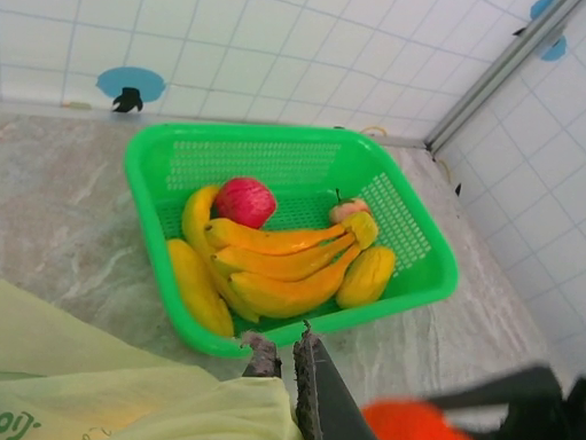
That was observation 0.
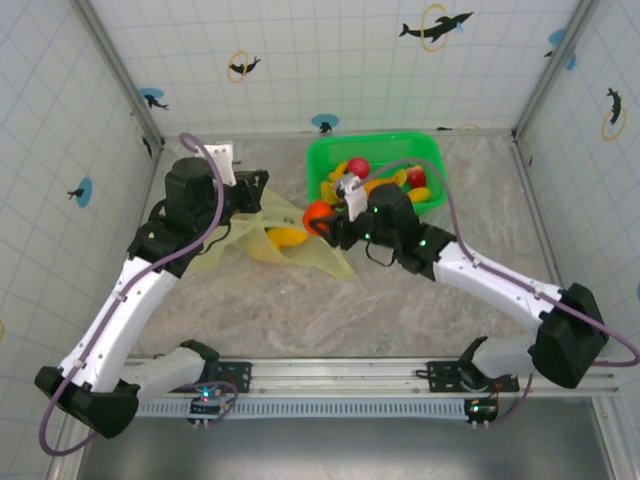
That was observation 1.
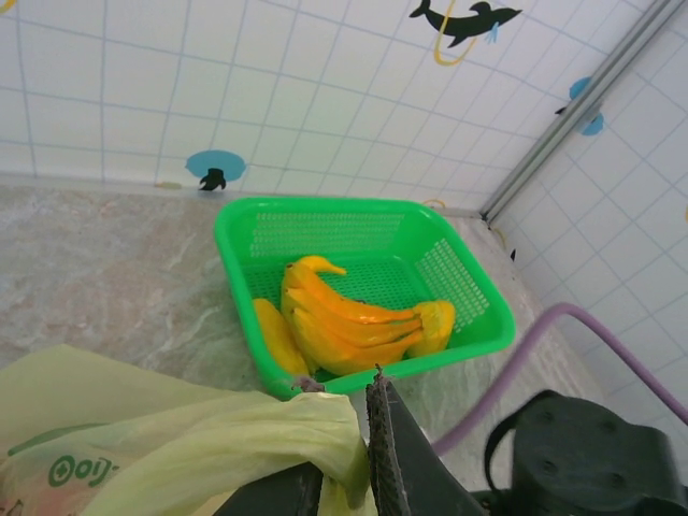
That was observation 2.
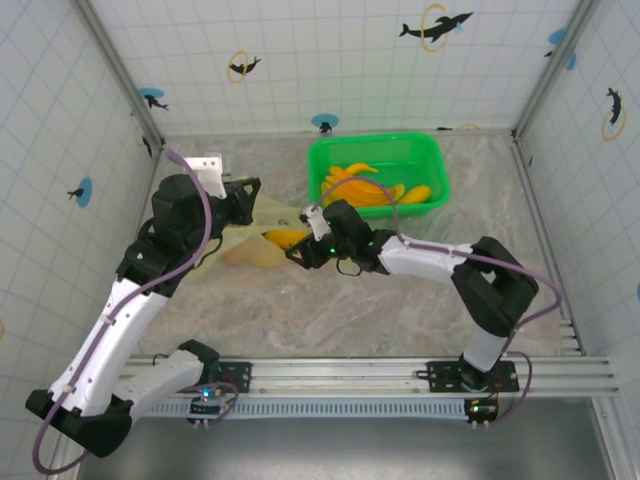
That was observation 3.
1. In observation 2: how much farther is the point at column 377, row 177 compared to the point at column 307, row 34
25.2 centimetres
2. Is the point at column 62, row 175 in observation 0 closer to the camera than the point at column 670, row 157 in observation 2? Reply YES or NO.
YES
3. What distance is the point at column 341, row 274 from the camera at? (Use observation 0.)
53.7 centimetres
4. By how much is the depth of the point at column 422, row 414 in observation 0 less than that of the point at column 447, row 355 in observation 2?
28.2 centimetres
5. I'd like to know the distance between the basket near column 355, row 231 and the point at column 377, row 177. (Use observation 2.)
20.5 centimetres
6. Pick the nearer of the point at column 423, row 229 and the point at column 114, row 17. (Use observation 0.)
the point at column 114, row 17
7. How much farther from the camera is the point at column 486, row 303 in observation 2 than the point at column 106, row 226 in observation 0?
11.2 centimetres
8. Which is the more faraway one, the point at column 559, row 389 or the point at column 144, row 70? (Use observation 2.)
the point at column 559, row 389
